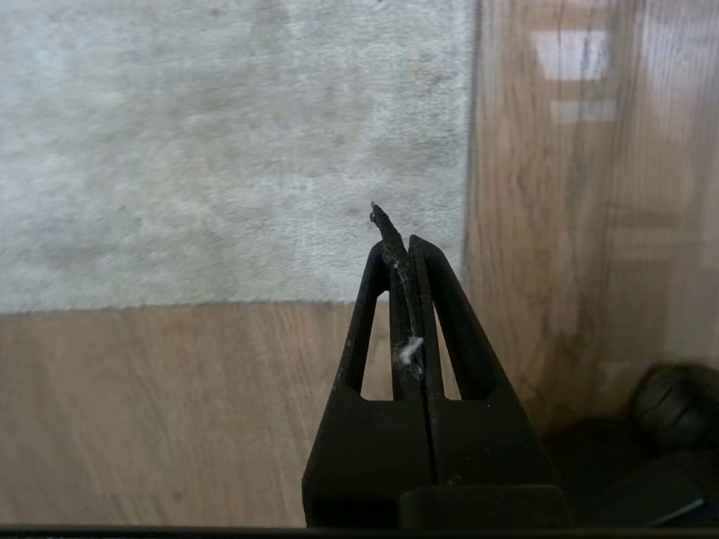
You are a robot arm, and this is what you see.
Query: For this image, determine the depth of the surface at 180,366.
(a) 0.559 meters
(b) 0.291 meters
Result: a
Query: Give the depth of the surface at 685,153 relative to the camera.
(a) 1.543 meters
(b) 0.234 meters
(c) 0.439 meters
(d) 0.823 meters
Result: c
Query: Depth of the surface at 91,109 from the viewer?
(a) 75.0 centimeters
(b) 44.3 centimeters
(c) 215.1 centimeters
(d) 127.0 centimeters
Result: b
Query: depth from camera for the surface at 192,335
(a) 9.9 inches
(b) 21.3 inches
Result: b
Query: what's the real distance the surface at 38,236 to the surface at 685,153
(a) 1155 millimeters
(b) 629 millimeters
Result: b
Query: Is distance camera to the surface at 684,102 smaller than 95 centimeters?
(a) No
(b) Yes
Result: b
